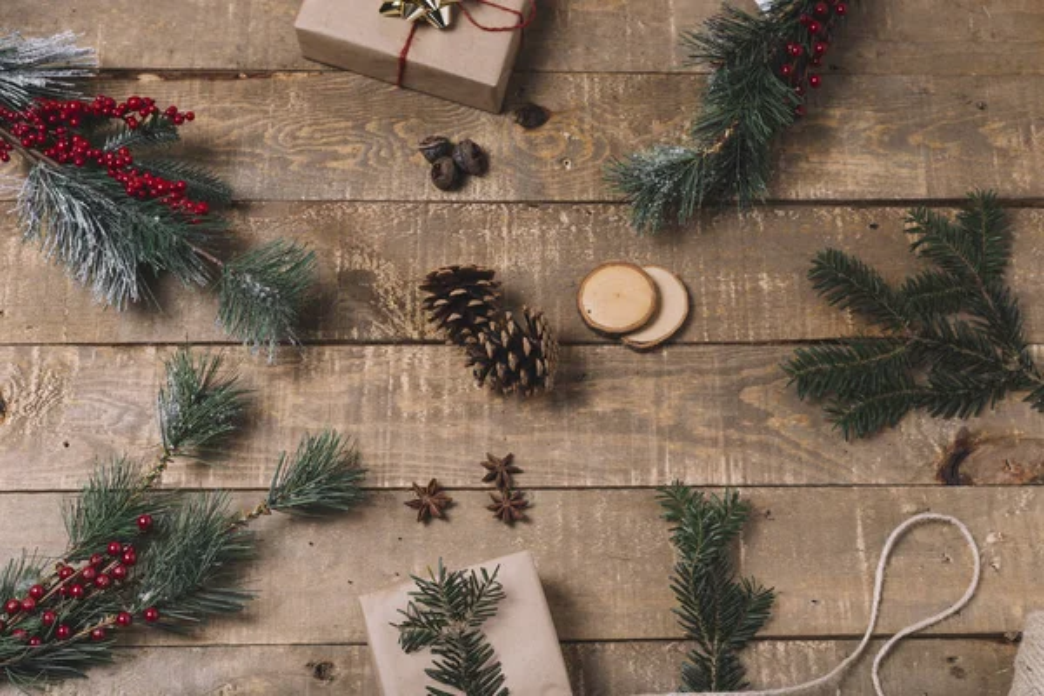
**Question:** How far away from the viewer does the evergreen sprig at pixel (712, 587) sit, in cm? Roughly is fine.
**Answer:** About 100 cm from the camera.

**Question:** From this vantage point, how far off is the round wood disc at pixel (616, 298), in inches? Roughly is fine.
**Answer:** Depth: 41 in.

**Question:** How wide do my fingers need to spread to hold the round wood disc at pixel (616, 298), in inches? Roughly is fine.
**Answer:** 2 in wide.

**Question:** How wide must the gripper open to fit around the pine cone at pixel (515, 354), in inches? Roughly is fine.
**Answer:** The pine cone at pixel (515, 354): about 2 in.

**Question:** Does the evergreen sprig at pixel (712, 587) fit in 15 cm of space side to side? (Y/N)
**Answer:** Y.

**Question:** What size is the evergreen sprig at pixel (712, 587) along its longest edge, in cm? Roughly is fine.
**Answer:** About 13 cm, I think.

